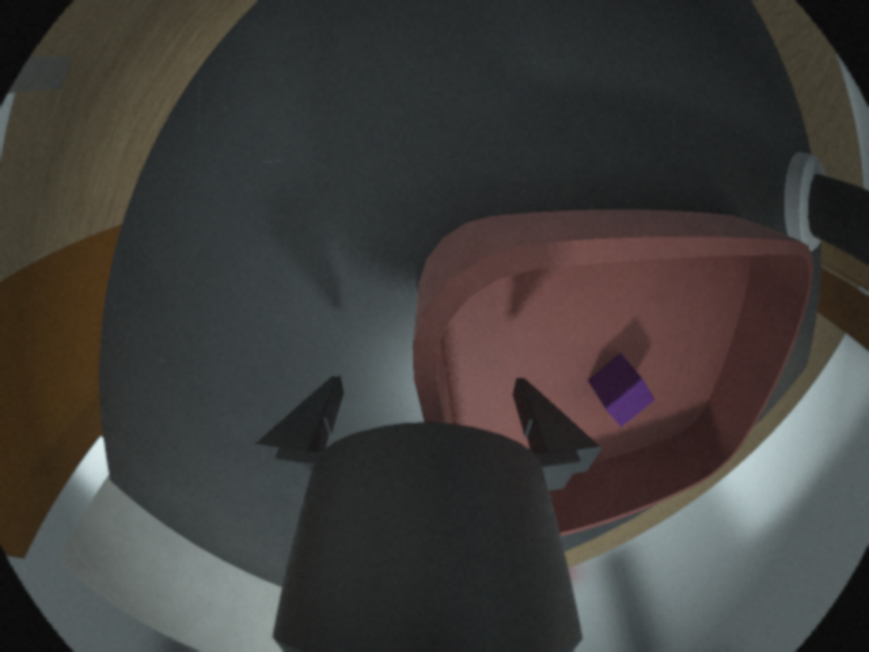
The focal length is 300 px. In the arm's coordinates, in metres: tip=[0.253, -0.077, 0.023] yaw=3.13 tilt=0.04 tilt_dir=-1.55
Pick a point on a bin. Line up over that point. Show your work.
Bin: at (602, 315)
Where the gripper would land: (428, 349)
Offset right in the picture: about 0.101 m
Offset up in the picture: about 0.024 m
Picture right, in the arm's axes = (cos(yaw), sin(yaw)) = (cos(3.13), sin(3.13)) = (-1.000, 0.012)
Picture up, in the arm's axes = (-sin(yaw), cos(yaw)) = (-0.012, -1.000)
Move = offset right * picture right + offset up * picture up = 0.101 * (-1.000, 0.012) + 0.024 * (-0.012, -1.000) = (-0.101, -0.023) m
New position = tip + move = (0.253, -0.077) + (-0.101, -0.023) = (0.152, -0.100) m
Distance to move = sqrt((-0.101)^2 + (-0.023)^2) = 0.104 m
Already lined up (within 0.02 m)? 0.104 >= 0.02, so no
